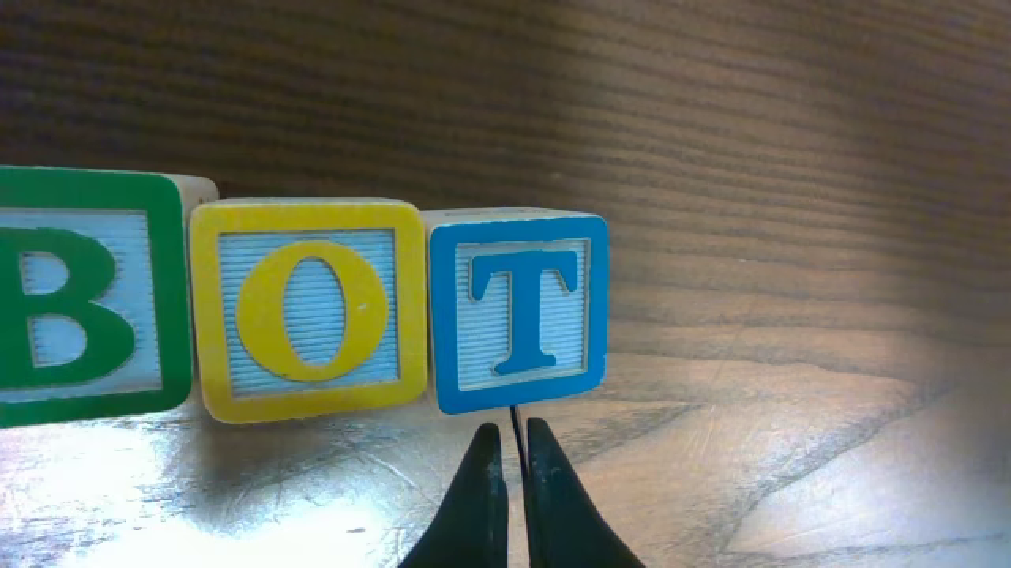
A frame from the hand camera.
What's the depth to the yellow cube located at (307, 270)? 2.7 inches
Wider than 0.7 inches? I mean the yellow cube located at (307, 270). yes
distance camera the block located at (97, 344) 2.4 inches
